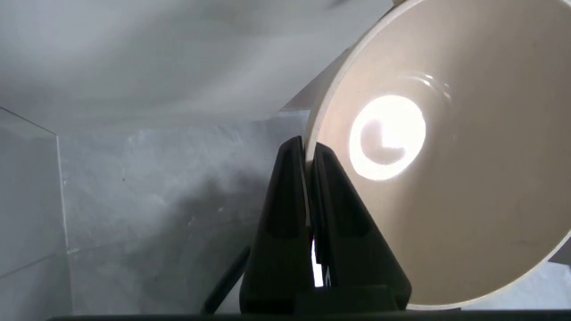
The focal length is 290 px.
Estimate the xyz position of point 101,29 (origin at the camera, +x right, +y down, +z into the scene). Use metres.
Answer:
(-0.148, -0.109, 0.234)

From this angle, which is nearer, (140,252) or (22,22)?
(22,22)

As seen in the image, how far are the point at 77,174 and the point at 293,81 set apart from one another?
1.630ft

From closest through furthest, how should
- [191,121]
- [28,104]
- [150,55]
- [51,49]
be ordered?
[51,49], [150,55], [28,104], [191,121]

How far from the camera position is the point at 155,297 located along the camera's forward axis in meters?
0.64

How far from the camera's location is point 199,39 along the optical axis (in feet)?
0.92

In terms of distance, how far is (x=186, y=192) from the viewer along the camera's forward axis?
682 millimetres

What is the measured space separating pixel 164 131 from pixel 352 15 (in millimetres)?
523

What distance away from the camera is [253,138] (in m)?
0.75

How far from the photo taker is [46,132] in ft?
1.58

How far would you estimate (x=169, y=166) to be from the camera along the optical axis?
0.67m

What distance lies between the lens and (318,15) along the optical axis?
0.28 metres

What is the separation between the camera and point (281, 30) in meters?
0.29

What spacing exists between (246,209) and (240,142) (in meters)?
0.17

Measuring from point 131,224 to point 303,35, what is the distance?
550 mm

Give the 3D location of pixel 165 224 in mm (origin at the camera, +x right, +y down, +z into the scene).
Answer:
(-268, 135, 661)

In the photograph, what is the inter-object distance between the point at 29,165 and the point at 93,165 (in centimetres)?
13.9

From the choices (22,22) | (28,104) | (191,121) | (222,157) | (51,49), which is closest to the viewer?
(22,22)

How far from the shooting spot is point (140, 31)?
24.7 centimetres

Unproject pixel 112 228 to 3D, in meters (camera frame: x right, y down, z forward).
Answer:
(-0.367, 0.138, 0.624)

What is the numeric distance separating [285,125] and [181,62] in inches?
18.59

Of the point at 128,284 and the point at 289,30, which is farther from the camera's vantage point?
the point at 128,284
